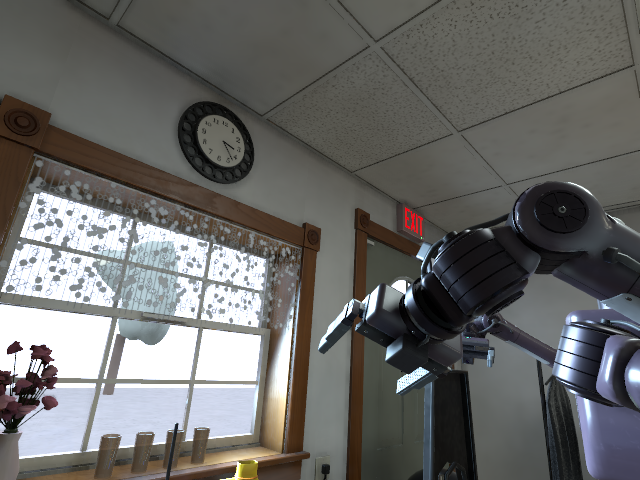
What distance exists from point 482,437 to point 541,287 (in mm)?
1041

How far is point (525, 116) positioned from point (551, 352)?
91.4cm

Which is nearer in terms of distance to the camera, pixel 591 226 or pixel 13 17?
pixel 591 226

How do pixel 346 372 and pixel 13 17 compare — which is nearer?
pixel 13 17

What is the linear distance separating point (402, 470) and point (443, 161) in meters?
1.596

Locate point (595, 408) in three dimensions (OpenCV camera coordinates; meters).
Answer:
(0.441, 0.270, 0.585)

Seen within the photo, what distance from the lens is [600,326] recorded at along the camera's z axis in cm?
51.7

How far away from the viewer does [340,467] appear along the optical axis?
61.96 inches

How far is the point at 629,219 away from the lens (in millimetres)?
2142

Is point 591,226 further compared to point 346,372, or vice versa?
point 346,372

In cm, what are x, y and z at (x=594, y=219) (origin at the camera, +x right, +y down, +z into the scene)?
(22.6, -1.7, 30.0)

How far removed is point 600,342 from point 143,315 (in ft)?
3.967

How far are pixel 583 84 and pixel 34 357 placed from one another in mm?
1863

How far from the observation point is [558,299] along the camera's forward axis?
7.474 ft

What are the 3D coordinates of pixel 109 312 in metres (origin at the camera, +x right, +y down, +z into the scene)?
(-0.667, 0.230, 1.159)

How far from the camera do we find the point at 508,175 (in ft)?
6.243

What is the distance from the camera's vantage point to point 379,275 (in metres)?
2.048

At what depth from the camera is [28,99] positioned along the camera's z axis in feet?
3.226

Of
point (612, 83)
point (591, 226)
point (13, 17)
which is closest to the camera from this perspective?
point (591, 226)

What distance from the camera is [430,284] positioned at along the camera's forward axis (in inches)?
14.76

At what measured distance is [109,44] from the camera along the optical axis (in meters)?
1.168

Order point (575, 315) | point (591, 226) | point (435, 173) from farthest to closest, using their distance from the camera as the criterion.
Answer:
point (435, 173) > point (575, 315) > point (591, 226)
